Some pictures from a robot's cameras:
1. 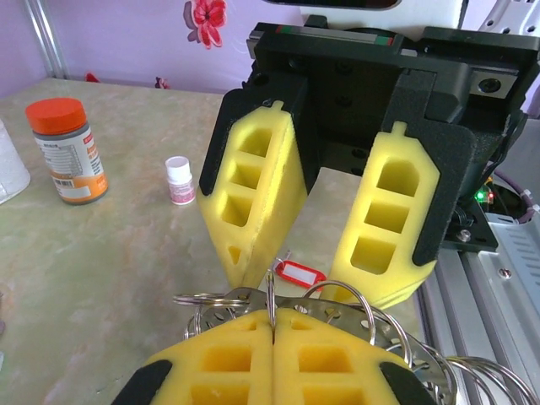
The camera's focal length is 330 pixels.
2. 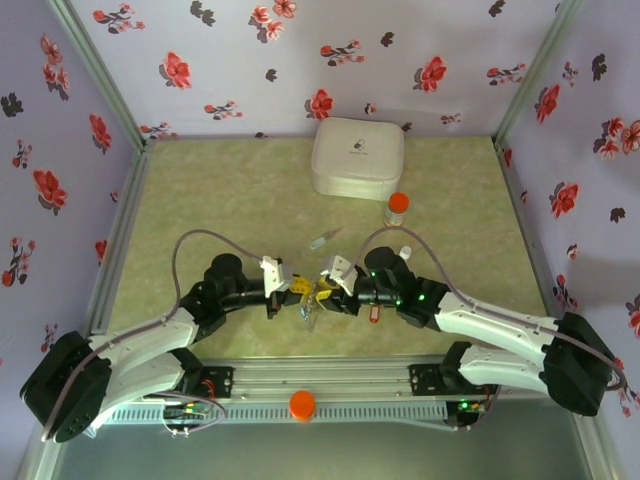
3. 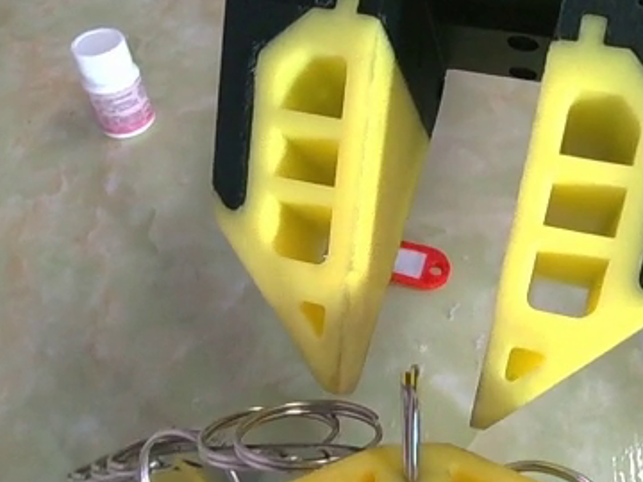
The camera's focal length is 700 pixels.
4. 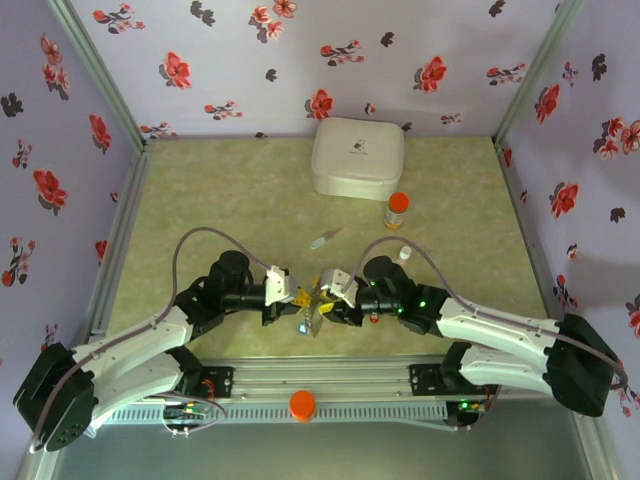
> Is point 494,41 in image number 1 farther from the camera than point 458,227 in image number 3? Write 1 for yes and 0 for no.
0
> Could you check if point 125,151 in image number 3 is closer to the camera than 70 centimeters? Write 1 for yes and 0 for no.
1
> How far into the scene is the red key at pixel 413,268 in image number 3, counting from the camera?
Roughly 29.9 centimeters
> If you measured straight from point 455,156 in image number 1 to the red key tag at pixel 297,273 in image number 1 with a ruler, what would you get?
Roughly 23.2 centimeters
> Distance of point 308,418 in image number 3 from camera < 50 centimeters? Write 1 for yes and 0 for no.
1
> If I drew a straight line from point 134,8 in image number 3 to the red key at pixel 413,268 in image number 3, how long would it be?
Roughly 29.2 centimeters
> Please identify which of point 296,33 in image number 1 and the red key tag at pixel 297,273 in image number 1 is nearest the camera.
Point 296,33 in image number 1
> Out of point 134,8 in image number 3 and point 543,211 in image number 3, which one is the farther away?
Point 134,8 in image number 3
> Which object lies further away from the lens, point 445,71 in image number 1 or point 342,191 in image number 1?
Point 342,191 in image number 1
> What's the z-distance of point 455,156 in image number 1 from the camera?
Roughly 9.0 centimeters
